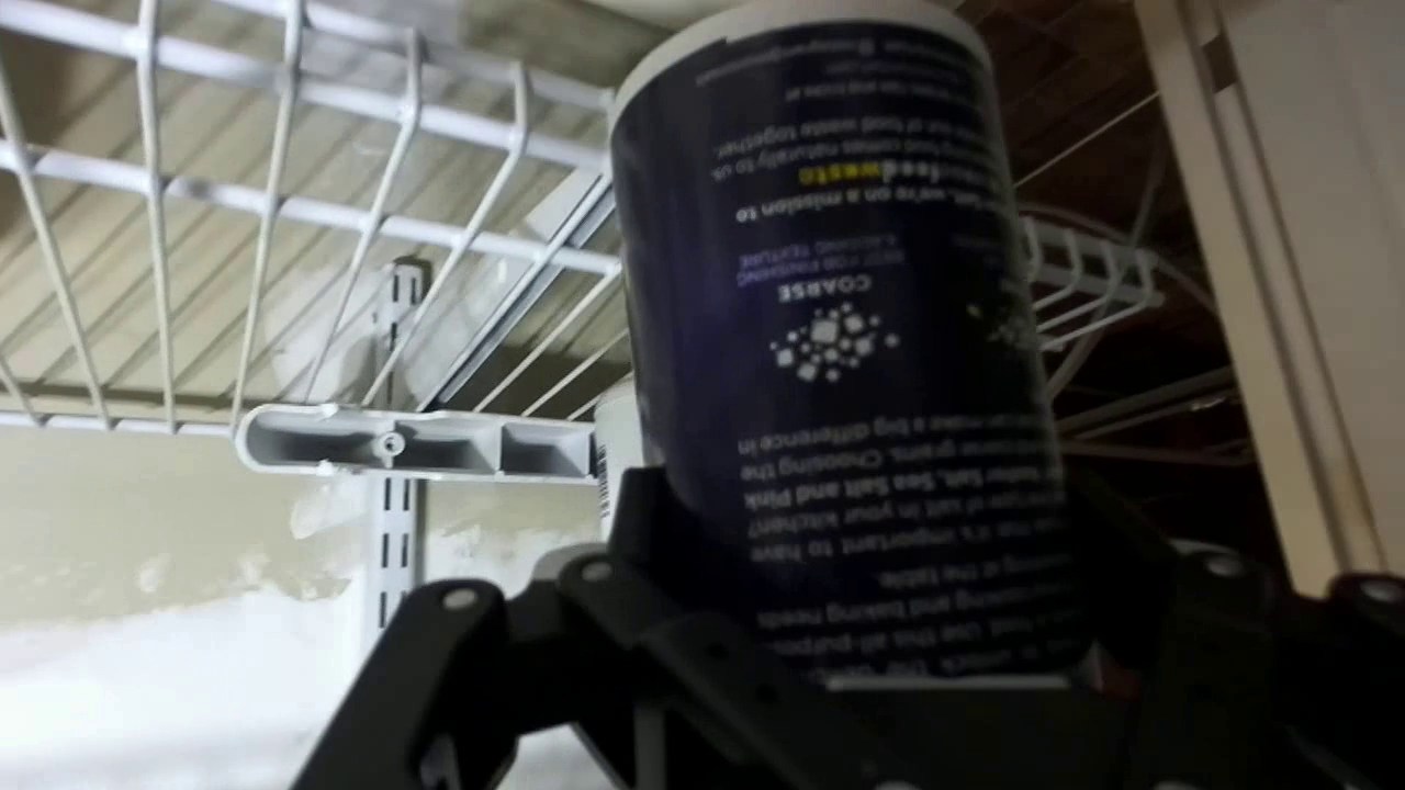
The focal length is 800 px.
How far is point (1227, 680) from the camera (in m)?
0.086
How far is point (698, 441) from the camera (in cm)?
13.2
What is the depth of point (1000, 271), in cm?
13.5
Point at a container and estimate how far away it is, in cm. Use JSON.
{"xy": [835, 307], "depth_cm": 12.6}
